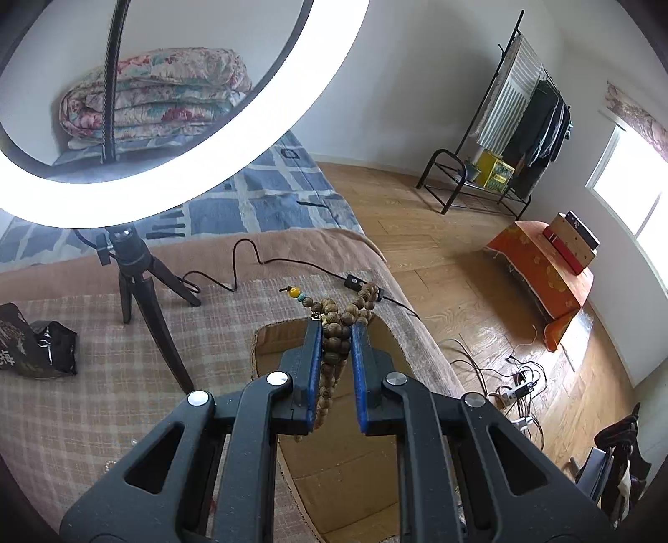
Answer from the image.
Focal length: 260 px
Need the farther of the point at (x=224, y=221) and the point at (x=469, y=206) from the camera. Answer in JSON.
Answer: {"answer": "point at (x=469, y=206)"}
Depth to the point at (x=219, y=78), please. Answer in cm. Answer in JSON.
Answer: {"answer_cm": 60.5}
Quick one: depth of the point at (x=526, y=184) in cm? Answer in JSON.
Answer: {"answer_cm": 177.6}
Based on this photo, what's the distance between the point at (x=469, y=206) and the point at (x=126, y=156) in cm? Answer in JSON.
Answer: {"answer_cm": 224.4}
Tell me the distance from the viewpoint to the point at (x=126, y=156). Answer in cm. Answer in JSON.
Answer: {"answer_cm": 10.6}
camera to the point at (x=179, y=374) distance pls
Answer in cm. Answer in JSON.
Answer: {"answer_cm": 22.7}
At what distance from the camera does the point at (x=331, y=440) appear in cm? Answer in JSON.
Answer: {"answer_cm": 24.5}
